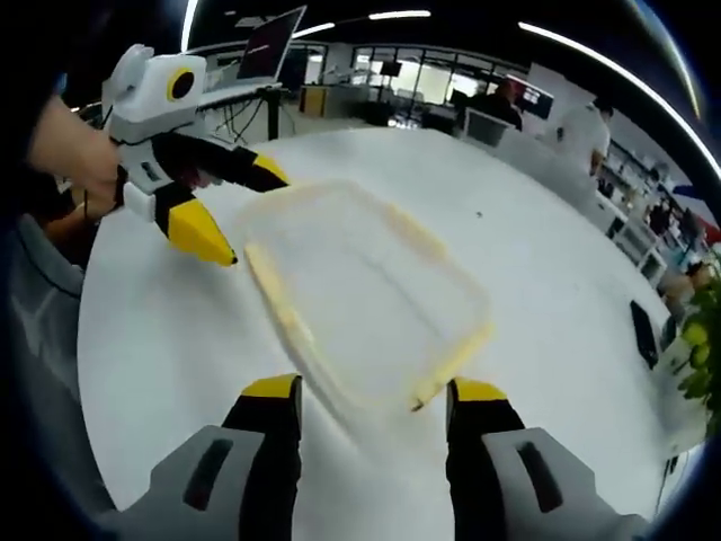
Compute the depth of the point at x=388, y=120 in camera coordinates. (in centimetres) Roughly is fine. 417 centimetres.
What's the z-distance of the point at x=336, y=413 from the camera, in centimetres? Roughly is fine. Roughly 14 centimetres.
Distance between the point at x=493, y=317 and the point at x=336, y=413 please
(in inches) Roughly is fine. About 7 inches, straight-line.
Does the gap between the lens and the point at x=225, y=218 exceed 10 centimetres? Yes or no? Yes.
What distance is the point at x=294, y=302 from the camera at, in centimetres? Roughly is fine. Estimated at 19 centimetres.
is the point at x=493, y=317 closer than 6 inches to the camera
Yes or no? No.
